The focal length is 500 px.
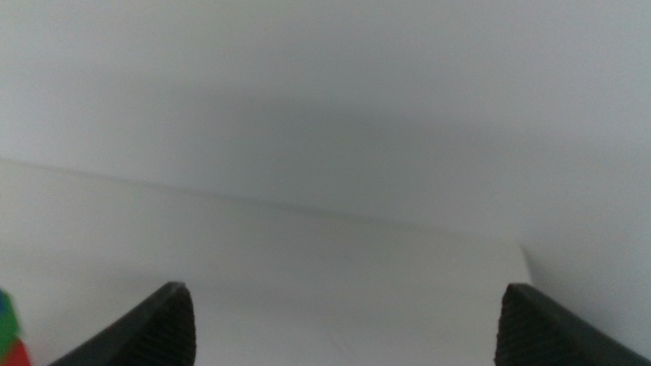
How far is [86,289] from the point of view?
1.761ft

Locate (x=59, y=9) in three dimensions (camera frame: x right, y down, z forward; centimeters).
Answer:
(-31.6, -20.6, 59.7)

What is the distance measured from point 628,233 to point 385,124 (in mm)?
342

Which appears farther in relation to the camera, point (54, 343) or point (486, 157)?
point (486, 157)

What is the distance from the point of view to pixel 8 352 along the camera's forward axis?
40.7 centimetres

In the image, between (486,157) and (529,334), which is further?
(486,157)

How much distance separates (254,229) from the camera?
655 mm

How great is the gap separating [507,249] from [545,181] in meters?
0.107

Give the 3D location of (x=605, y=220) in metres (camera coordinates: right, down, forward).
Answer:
(0.355, 0.047, 0.649)

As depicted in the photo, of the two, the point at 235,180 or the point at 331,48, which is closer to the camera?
the point at 331,48

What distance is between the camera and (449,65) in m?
0.573

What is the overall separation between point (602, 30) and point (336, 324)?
16.36 inches

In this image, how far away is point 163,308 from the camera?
0.324ft

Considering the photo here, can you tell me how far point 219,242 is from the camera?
2.054 feet

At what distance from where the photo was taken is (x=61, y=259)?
1.868ft

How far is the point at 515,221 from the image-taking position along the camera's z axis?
0.669 meters

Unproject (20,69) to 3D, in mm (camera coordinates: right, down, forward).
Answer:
(-392, -146, 644)

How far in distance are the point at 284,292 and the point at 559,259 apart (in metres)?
0.383

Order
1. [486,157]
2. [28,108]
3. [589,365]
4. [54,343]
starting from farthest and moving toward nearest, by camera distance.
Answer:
[28,108], [486,157], [54,343], [589,365]

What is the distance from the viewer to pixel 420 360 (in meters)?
0.512

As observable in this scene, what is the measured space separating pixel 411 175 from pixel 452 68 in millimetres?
147

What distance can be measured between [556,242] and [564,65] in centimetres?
24.3

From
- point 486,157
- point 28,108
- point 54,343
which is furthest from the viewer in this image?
point 28,108
